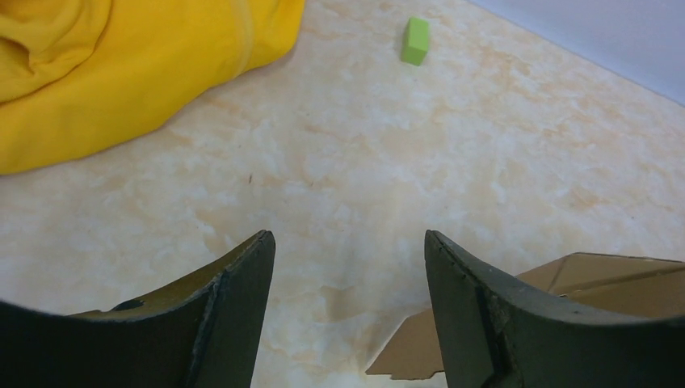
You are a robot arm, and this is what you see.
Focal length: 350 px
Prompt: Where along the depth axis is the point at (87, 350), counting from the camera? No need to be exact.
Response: 5 cm

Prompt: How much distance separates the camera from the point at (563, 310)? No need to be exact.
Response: 7 cm

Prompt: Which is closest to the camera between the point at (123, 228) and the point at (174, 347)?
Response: the point at (174, 347)

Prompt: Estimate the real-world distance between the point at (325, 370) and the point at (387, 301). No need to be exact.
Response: 7 cm

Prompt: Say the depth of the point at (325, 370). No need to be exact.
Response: 27 cm

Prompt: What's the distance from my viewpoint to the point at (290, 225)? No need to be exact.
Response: 31 cm

